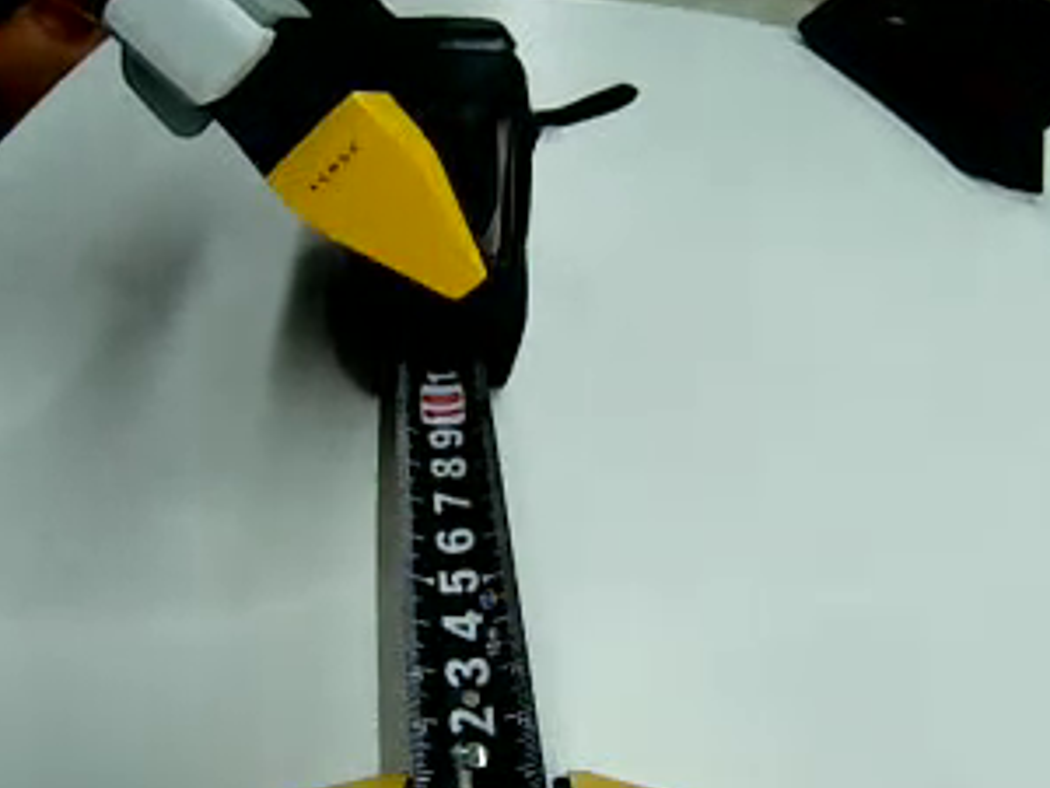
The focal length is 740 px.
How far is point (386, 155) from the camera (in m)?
0.145
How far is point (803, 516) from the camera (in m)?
0.186
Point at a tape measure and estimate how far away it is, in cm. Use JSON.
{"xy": [474, 730], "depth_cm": 11.6}
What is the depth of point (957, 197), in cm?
33.8
